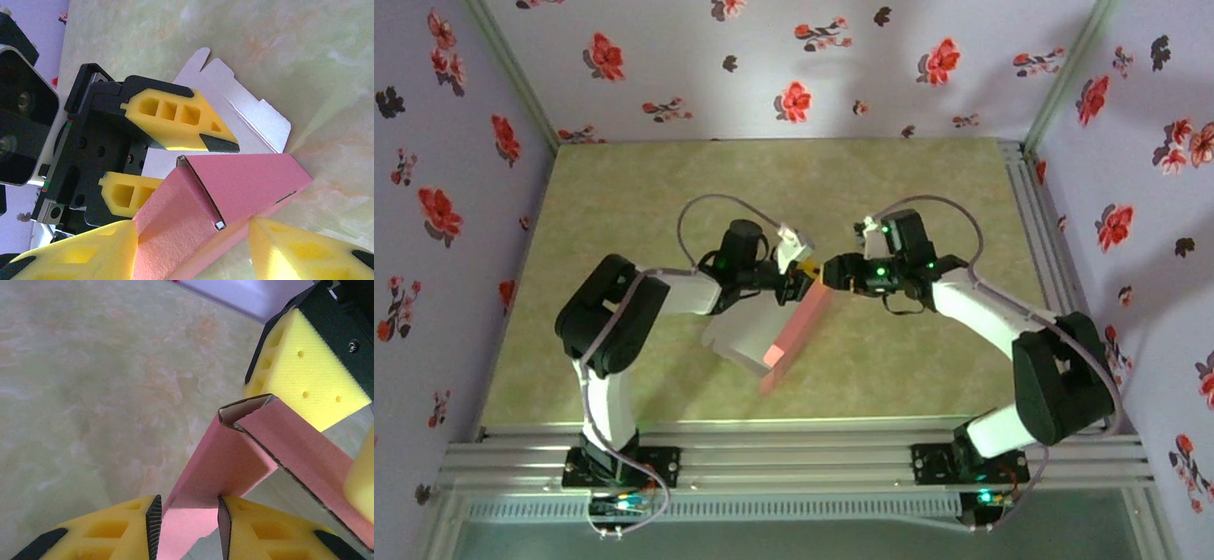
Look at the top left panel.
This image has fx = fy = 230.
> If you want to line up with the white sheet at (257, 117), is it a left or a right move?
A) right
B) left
A)
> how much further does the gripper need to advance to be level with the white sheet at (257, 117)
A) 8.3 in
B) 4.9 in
B)
